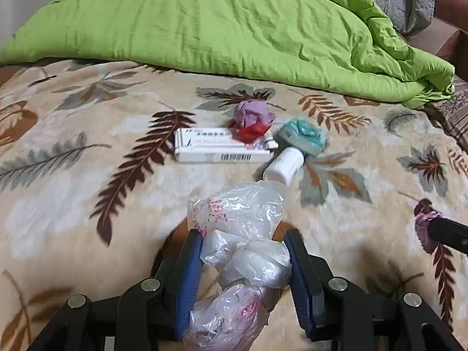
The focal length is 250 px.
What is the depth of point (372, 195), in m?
0.296
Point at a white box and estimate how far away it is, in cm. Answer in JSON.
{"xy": [219, 145], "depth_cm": 29.7}
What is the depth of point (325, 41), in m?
0.586
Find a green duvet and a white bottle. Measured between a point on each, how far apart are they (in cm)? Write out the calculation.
Green duvet: pixel (213, 11), depth ≈ 48.4 cm
White bottle: pixel (283, 165), depth ≈ 26.9 cm
Gap in the image plane ≈ 36.5 cm
Depth gap = 48.4 - 26.9 = 21.5 cm
Distance = √(gap in the image plane² + depth gap²) = √(36.5² + 21.5²) = 42.4 cm
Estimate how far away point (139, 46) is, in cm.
44.1
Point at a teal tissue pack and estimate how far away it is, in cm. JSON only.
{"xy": [301, 135], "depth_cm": 30.2}
